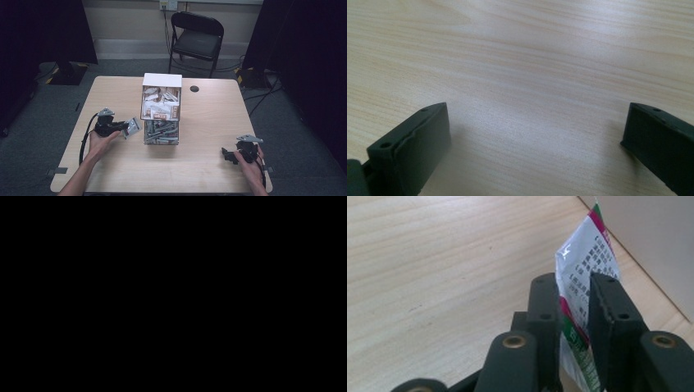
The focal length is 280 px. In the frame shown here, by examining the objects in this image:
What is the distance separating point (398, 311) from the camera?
0.14 m

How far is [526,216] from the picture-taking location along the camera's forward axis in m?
0.19

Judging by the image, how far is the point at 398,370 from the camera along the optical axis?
13.1 cm

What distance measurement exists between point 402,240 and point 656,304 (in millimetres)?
154

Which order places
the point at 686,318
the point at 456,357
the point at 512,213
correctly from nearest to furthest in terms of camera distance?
the point at 456,357, the point at 686,318, the point at 512,213

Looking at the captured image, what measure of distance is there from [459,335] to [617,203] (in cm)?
12.3

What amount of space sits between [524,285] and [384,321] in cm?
7.2

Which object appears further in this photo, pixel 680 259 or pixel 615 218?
pixel 615 218

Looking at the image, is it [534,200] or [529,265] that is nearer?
[529,265]

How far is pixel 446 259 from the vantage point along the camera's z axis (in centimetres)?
16.2

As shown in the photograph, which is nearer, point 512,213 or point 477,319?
point 477,319

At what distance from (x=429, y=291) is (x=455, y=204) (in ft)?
0.22

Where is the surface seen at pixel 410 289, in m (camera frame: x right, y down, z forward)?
(-0.056, -0.002, 0.150)

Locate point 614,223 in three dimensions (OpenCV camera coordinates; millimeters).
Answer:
(62, -47, 180)

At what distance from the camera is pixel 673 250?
14.9 centimetres

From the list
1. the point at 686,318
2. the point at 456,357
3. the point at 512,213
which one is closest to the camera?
the point at 456,357

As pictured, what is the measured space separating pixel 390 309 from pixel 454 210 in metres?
0.07

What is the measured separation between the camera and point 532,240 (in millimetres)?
178

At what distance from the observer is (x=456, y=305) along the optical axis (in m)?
0.15

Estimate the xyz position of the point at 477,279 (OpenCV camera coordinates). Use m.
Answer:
(-0.023, -0.008, 0.159)

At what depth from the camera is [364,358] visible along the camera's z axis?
5.15 inches

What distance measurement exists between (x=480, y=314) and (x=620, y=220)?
0.347ft

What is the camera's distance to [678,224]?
140 millimetres
